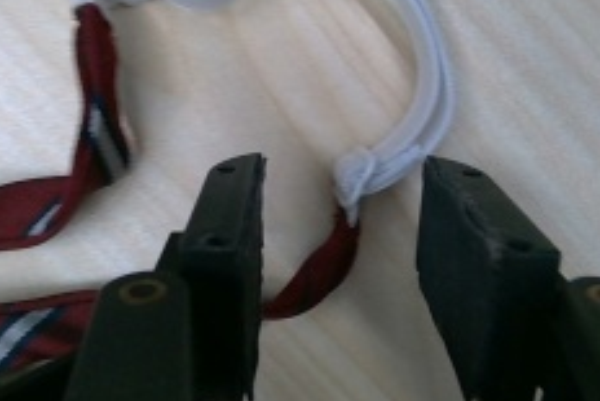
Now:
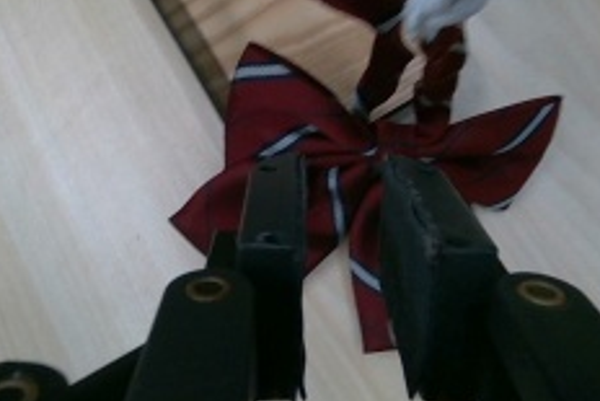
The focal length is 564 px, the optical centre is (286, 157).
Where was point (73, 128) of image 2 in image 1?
out of view
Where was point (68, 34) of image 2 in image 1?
out of view
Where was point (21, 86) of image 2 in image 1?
out of view
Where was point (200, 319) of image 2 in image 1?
on the gripper
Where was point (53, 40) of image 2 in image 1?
out of view
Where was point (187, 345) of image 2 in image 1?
on the gripper
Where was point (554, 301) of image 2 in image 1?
on the gripper
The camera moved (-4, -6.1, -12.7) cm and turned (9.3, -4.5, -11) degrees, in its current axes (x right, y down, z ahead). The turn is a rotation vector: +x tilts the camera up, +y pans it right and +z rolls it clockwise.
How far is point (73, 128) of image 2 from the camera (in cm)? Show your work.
Same point in image 1: out of view, so can't triangulate
Depth: about 27.8 cm
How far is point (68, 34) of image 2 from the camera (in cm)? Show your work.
Same point in image 1: out of view, so can't triangulate
Depth: about 28.4 cm
